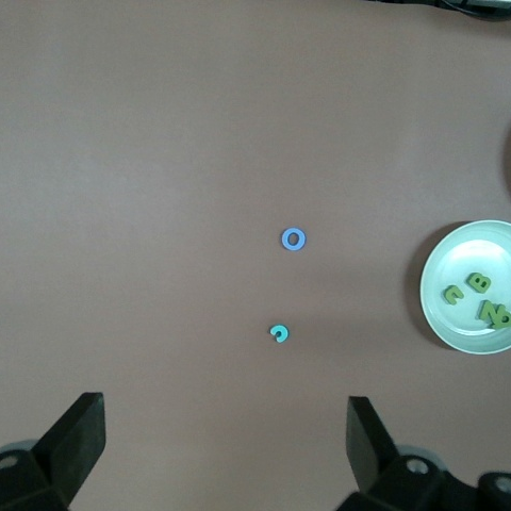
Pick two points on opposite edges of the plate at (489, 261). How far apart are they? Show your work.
Real size ≈ 19.7 cm
Opposite edges: (485, 220), (485, 353)
Size in pixels = 353 - 220 = 133 px
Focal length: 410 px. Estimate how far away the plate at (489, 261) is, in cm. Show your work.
Depth = focal length * real size / size in pixels = 410 * 19.7 / 133 = 60.7 cm
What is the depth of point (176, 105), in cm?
58.0
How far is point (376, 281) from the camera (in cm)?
61.6
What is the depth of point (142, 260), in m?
0.594
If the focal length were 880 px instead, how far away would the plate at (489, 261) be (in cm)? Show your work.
Depth = focal length * real size / size in pixels = 880 * 19.7 / 133 = 130.3 cm
